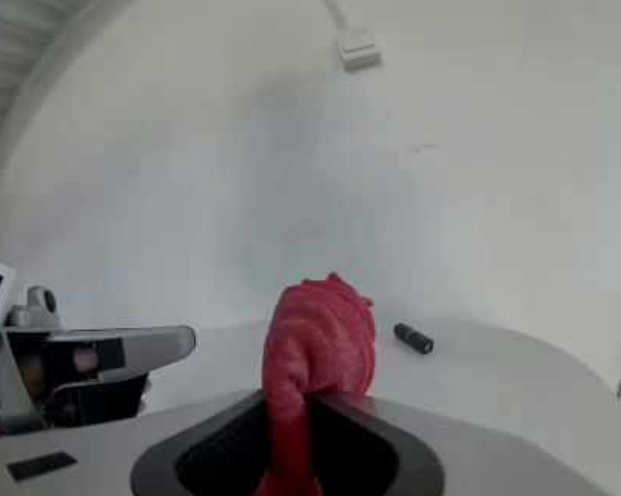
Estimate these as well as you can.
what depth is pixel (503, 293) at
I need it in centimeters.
Around 46.0 centimeters.
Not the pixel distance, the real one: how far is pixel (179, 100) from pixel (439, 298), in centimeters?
~83.9 centimeters
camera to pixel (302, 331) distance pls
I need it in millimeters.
Depth: 100 millimeters.
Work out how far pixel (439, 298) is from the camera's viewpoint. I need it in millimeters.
That's 491 millimeters.
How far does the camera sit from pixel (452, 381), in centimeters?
Pixel (452, 381) sits about 23.0 centimeters away.
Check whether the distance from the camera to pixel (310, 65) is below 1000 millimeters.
yes
